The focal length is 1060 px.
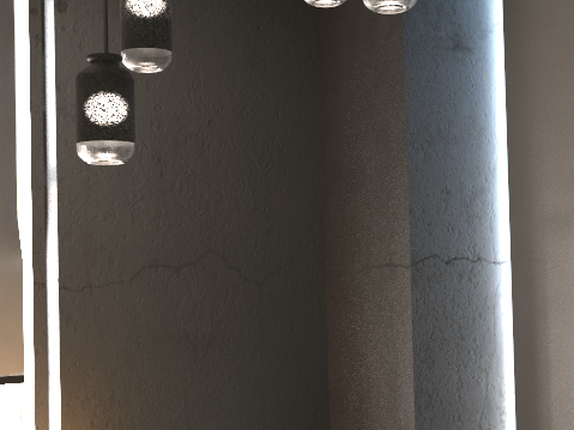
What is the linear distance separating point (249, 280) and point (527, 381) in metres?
1.18

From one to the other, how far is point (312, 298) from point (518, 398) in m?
0.97

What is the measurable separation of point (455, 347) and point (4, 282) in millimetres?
1728

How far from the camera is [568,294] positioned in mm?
3685

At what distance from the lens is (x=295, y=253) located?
14.5 feet

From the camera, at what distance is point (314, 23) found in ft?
14.8

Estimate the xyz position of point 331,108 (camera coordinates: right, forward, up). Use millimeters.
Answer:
(186, 4412, 444)

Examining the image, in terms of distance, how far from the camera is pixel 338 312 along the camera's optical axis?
14.3 feet

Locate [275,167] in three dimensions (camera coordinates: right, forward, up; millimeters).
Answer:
(-47, 4386, 197)

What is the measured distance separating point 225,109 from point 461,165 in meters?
1.00

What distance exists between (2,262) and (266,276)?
3.34 ft

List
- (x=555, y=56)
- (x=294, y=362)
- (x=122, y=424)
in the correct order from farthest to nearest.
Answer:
1. (x=294, y=362)
2. (x=122, y=424)
3. (x=555, y=56)

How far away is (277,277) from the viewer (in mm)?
4367

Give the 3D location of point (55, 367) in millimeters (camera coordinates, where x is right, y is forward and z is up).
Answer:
(-860, 4042, -570)

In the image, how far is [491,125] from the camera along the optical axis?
403cm

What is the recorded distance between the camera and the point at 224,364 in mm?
4252

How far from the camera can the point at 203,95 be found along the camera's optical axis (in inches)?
168

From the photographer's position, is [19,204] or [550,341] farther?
[19,204]

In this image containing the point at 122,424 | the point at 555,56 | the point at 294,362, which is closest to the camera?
the point at 555,56

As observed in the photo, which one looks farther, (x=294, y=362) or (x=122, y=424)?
(x=294, y=362)

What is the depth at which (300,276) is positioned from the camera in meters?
4.41

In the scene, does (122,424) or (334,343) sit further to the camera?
(334,343)

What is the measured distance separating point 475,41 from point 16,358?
213 cm
